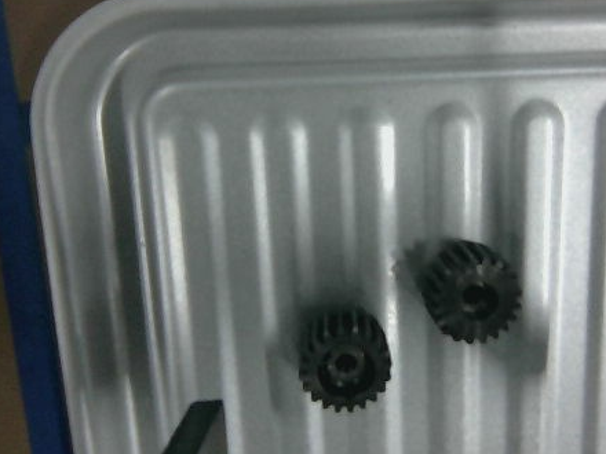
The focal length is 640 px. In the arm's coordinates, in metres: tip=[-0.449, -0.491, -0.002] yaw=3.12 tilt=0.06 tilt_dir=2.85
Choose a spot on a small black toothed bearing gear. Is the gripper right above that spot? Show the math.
Small black toothed bearing gear: pixel (343, 352)
Where the gripper would land: (412, 396)
Offset right in the image ≈ -0.018 m
Offset up in the image ≈ 0.018 m
Image right, in the arm's axes = (cos(yaw), sin(yaw)) = (cos(3.12), sin(3.12)) = (-1.000, 0.022)
Image up, in the arm's axes = (-sin(yaw), cos(yaw)) = (-0.022, -1.000)
Move = offset right × image right + offset up × image up = -0.018 × (-1.000, 0.022) + 0.018 × (-0.022, -1.000) = (0.018, -0.018) m
Goal = tip + move = (-0.449, -0.491) + (0.018, -0.018) = (-0.431, -0.509) m
Distance to move = √(0.018² + (-0.018)²) = 0.025 m
Lined up (within 0.02 m)? 0.025 ≥ 0.02, so no
